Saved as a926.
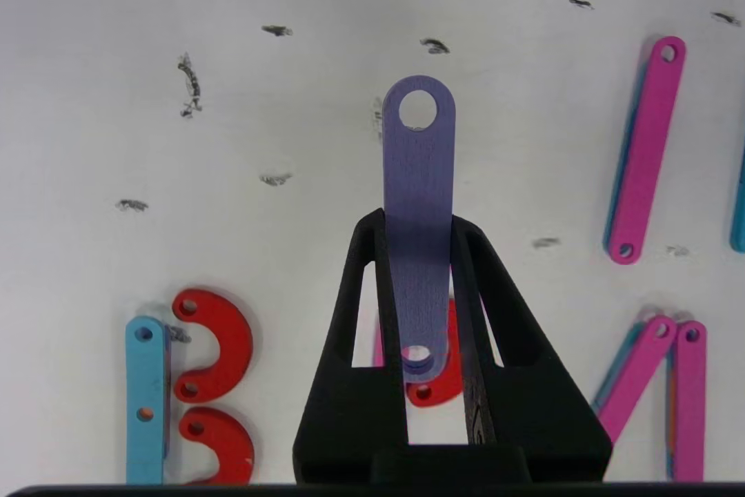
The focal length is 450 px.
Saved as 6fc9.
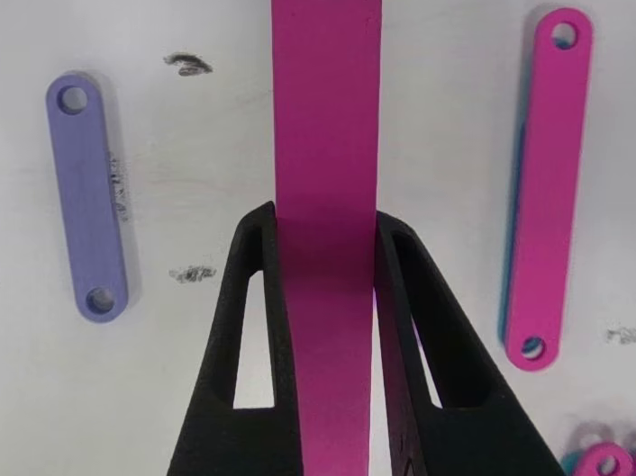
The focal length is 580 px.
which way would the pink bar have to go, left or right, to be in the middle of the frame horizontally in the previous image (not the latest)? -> left
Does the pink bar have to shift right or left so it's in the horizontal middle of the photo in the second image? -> left
